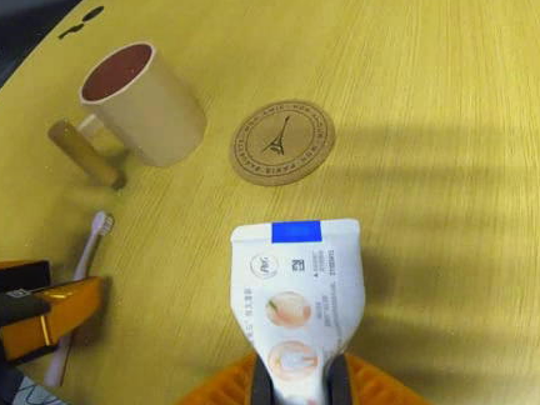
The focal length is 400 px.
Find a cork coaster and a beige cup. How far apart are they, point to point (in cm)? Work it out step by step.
Cork coaster: at (280, 146), depth: about 33.6 cm
Beige cup: at (136, 99), depth: about 30.2 cm
Difference across the image: about 12.3 cm
Depth difference = 33.6 - 30.2 = 3.4 cm
Total distance = sqrt(difference across the image^2 + depth difference^2) = sqrt(12.3^2 + 3.4^2) = 12.8 cm
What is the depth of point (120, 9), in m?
0.653
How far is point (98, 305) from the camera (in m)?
0.300
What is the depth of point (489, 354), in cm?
19.7
